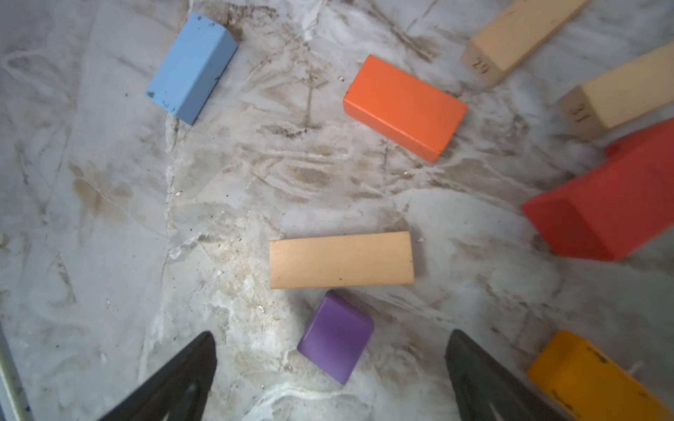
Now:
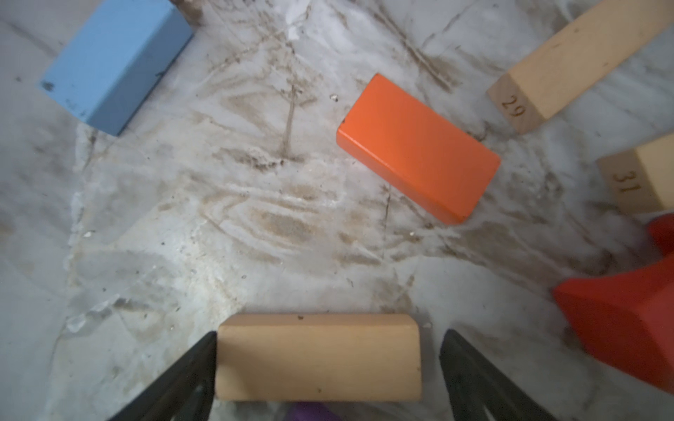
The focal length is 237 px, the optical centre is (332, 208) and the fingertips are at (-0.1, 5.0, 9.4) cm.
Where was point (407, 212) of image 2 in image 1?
[401, 157]
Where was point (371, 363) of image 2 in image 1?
[376, 259]
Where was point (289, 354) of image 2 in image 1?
[318, 256]
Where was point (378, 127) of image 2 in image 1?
[373, 93]
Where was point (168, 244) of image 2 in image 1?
[230, 195]
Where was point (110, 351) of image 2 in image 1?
[198, 270]
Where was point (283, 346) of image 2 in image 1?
[314, 252]
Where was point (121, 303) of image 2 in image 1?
[203, 238]
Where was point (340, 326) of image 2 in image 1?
[353, 235]
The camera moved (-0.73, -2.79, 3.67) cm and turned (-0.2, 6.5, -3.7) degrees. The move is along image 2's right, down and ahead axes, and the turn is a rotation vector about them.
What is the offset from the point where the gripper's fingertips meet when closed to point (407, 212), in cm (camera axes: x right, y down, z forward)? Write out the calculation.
Match in image 1: (401, 157)
Lens distortion: small, but non-square pixels can throw off triangulation
Depth by eye ≈ 10.5 cm
Right of the camera = (x − centre x) × depth / focal length = (407 − 332) × 10.5 / 237 = 3.3 cm
Down from the camera = (y − centre y) × depth / focal length = (212 − 208) × 10.5 / 237 = 0.2 cm
Offset = (right, down, depth) − fingertips = (3.3, 0.2, 10.5) − (-0.1, 5.0, 9.4) = (3.4, -4.8, 1.1) cm
Would the fingertips close on that exact spot? no
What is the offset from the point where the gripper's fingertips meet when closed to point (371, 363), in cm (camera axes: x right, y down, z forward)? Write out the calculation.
Match in image 1: (376, 259)
Lens distortion: small
Without the rotation = (376, 259) rotated by (0.2, -6.5, 3.7) degrees = (345, 259)
Parallax in y = 259 − 363 = -104 px
Pixels from centre = 259 − 208 = 51 px
Depth = (focal length × move down − pixels from centre × move ahead) / parallax = (237 × (-2.79) − 51 × 3.67) / (-104) = (-661.23 − 187.17) / (-104) = -848.4 / (-104) = 8.2 cm
Right of the camera ≈ 1.4 cm
Down from the camera ≈ 5.0 cm
Offset = (right, down, depth) − fingertips = (1.4, 5.0, 8.2) − (-0.1, 5.0, 9.4) = (1.5, 0.0, -1.2) cm
Would the fingertips close on that exact spot? yes
